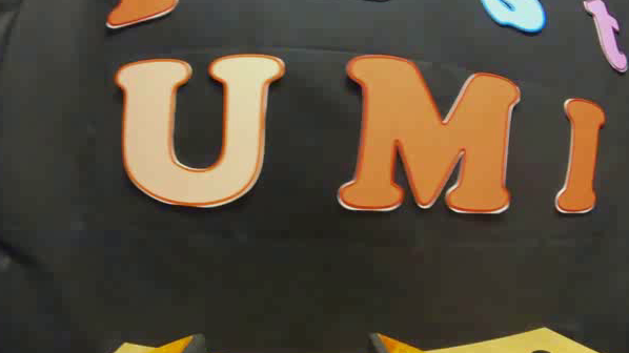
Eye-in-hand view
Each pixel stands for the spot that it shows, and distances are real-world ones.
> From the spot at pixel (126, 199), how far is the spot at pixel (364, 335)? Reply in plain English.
That's roughly 56.9 centimeters.
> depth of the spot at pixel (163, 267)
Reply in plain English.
About 57.9 centimeters.
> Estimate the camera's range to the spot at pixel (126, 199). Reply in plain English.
57.5 centimeters or so.
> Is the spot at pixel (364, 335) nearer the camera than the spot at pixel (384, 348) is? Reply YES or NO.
NO
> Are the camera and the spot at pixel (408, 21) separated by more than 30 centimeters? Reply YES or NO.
YES
